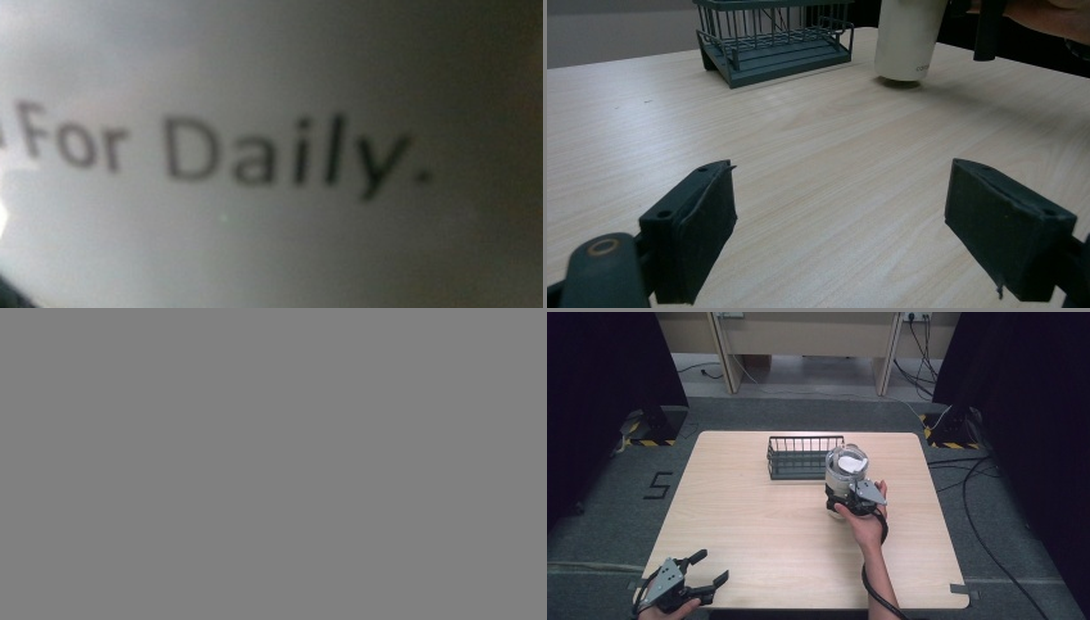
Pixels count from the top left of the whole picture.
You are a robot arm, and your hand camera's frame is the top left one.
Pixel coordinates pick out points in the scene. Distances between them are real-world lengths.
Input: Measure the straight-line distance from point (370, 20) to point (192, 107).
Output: 2 cm
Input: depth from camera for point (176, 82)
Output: 4 cm
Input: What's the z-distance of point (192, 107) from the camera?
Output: 4 cm
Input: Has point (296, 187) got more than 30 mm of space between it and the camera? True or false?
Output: true
